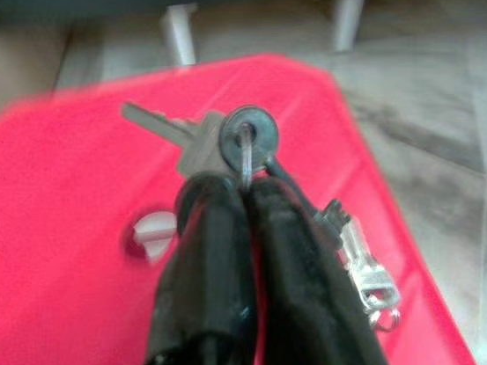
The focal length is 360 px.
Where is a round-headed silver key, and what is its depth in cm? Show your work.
Position in the image: (249, 115)
Edges: (219, 139), (277, 139)
Span in pixels = 277 - 219 = 58 px
Actual span ≈ 1.8 cm
Distance from the camera = focal length * actual span / span in pixels = 360 * 1.8 / 58 = 11.2 cm
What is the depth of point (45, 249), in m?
0.19
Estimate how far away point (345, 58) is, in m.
0.93
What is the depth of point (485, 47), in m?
0.90
